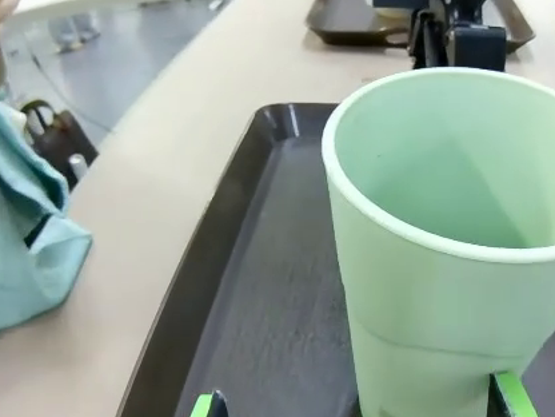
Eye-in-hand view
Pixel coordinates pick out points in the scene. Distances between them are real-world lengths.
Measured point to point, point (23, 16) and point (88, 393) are 125.8 cm apart.
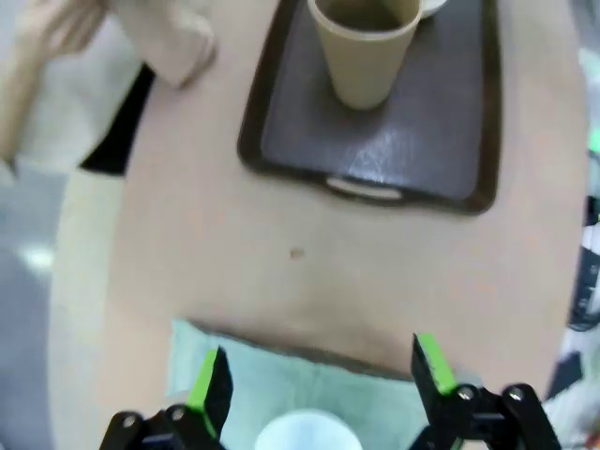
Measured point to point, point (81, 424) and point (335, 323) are 175.3 cm apart.
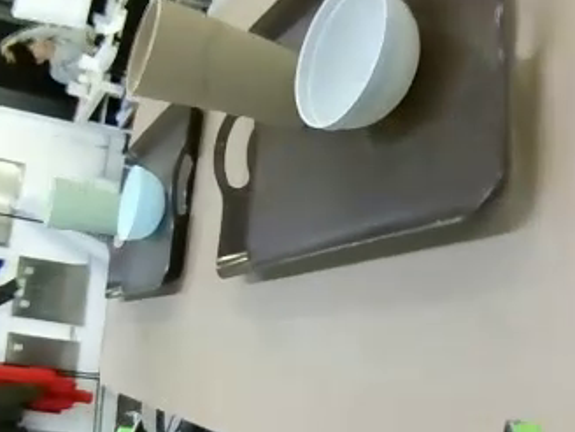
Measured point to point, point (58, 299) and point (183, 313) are 335.2 cm apart.
